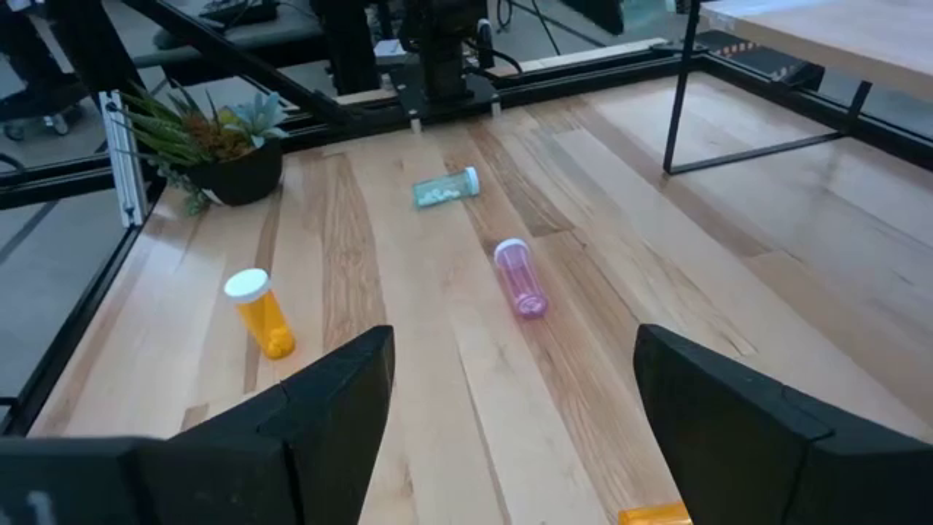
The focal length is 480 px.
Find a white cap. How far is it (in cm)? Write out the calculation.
Pixel: (248, 285)
Edge pixels: (227, 295), (266, 276)
Apparent span = sqrt((266 - 227)^2 + (295 - 276)^2) = 43 px
Actual span ≈ 2.5 cm
Distance from the camera = focal length * actual span / apparent span = 480 * 2.5 / 43 = 27.9 cm
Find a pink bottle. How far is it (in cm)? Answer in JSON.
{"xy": [513, 255], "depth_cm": 35.9}
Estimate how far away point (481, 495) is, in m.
0.237
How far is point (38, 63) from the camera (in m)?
3.285
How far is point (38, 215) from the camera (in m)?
0.533
